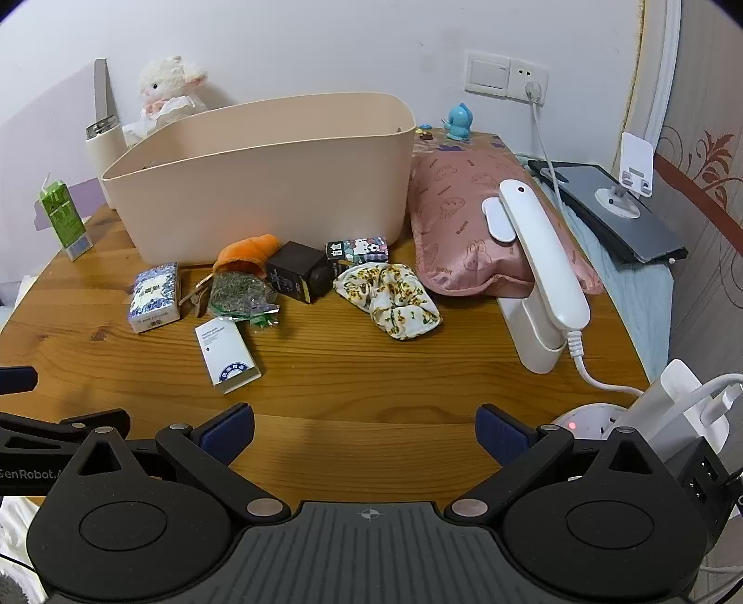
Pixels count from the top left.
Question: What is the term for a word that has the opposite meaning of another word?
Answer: An antonym

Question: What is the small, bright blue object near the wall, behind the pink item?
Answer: A small toy figurine

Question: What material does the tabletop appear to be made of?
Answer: Wood

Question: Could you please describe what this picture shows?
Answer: A robotic gripper is positioned before a table holding a large beige bin, several small boxes and packets, a patterned scrunchie, a pink cushion-like item and a white handheld device on a stand.

